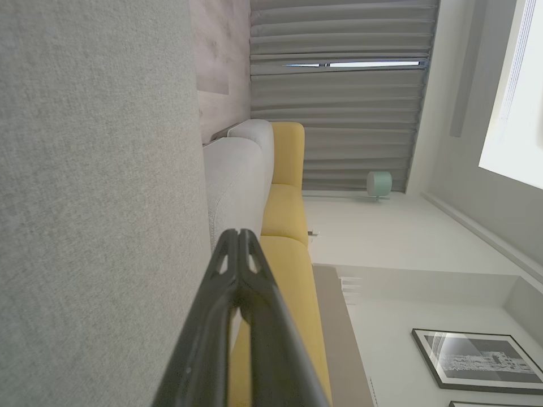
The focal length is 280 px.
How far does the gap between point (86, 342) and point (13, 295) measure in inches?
2.23

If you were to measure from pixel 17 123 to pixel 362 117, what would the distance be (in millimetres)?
3807

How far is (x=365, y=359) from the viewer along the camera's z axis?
1.60m

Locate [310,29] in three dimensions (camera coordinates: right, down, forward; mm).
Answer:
(437, -1987, 3271)

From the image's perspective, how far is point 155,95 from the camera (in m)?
0.21

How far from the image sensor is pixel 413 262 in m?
2.16

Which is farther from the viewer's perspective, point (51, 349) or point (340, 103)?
point (340, 103)

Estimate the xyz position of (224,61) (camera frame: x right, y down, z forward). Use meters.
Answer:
(-0.349, -1.045, 2.034)

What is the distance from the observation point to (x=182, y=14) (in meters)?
0.29

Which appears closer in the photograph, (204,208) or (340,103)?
(204,208)

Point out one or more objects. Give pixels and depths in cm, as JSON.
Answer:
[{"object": "ceiling panel", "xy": [541, 113], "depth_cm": 228.9}]

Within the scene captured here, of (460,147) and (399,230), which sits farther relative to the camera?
(460,147)

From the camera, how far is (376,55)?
131.95 inches

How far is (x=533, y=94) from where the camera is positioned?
2365 millimetres

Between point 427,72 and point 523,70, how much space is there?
1.04 m

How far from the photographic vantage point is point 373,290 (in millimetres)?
2127

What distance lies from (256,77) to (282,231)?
7.789ft

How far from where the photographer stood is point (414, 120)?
3567mm
